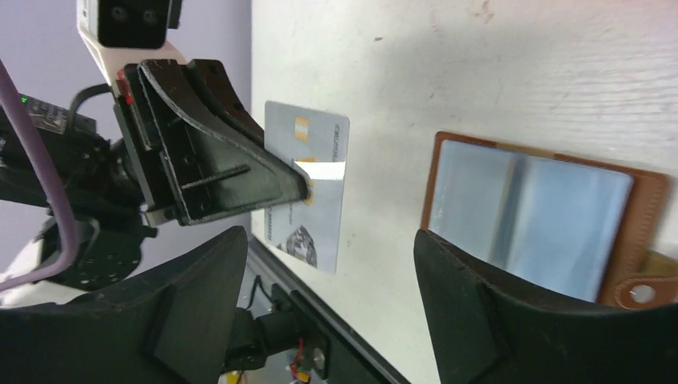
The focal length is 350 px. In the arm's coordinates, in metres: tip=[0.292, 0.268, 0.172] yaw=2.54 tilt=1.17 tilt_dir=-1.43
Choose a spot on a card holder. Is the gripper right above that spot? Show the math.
Card holder: at (552, 214)
Where the gripper would land: (532, 202)
Gap right in the image ≈ 0.014 m
Gap up in the image ≈ -0.005 m
Image right, in the arm's axes = (cos(yaw), sin(yaw)) = (cos(2.54), sin(2.54)) = (-0.824, 0.566)
Image up, in the arm's axes = (-sin(yaw), cos(yaw)) = (-0.566, -0.824)
Move = gap right · image right + gap up · image up = 0.014 · (-0.824, 0.566) + (-0.005) · (-0.566, -0.824) = (-0.009, 0.012) m
Target = tip + move = (0.292, 0.268) + (-0.009, 0.012) = (0.283, 0.280) m
Length of the move = √((-0.009)² + 0.012²) = 0.015 m
Lined up (within 0.02 m)? 0.015 < 0.02, so yes
